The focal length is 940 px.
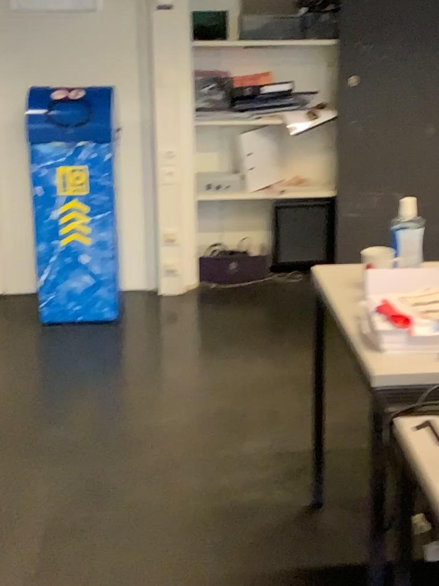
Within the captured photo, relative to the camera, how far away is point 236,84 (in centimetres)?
475

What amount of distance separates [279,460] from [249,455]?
0.35 feet

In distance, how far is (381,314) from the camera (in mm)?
2115

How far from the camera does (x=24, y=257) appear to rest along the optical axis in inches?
192

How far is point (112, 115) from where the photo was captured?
14.7ft

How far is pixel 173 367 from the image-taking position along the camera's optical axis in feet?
12.8

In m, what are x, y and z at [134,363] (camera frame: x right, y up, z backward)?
(-0.35, -0.29, -3.96)

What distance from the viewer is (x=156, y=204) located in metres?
4.69

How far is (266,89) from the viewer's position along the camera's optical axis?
187 inches

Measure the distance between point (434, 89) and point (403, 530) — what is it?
3.23 metres

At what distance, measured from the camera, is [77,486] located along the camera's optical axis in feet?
9.83

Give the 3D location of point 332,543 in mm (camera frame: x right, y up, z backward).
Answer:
(317, -693, -2670)

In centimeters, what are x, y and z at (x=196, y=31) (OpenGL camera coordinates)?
(-12, 134, -477)

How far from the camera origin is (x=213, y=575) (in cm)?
253
